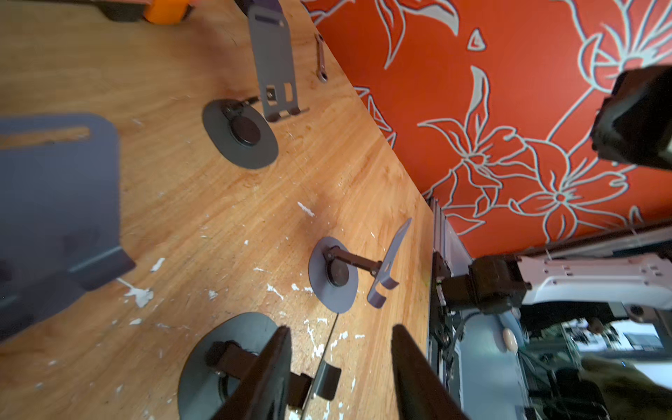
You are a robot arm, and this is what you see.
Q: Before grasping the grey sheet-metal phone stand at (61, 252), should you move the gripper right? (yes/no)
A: no
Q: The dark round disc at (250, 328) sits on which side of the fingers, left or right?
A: left
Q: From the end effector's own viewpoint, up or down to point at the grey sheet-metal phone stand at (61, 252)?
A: up
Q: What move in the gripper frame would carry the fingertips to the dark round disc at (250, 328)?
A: left: 0.075 m, down: 0.090 m, forward: 0.070 m
